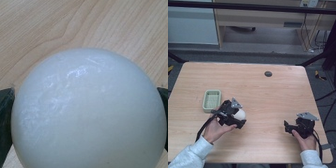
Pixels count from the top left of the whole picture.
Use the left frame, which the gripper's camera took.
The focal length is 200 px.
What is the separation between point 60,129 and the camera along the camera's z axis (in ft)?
0.229

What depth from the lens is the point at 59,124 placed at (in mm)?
70

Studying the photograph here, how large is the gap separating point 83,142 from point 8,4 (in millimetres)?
209

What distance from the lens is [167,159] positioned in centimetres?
17.4

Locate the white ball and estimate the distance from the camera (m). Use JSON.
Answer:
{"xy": [87, 123], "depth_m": 0.070}

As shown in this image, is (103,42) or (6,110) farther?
(103,42)

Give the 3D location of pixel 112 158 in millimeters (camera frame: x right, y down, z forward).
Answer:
(9, 25, 70)

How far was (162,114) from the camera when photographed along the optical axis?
0.273 feet

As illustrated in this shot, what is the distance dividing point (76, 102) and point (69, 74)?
1.1 cm

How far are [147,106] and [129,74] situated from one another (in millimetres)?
14

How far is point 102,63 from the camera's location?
0.262 ft

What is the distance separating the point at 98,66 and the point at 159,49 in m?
0.155

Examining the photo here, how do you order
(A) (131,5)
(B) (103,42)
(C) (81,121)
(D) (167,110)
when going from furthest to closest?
(A) (131,5)
(B) (103,42)
(D) (167,110)
(C) (81,121)

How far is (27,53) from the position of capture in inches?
7.97

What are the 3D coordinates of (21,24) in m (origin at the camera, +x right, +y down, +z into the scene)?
(-0.067, -0.064, 0.215)

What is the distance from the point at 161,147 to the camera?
0.080 m

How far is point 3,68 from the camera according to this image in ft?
0.638

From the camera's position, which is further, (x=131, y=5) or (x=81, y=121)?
(x=131, y=5)
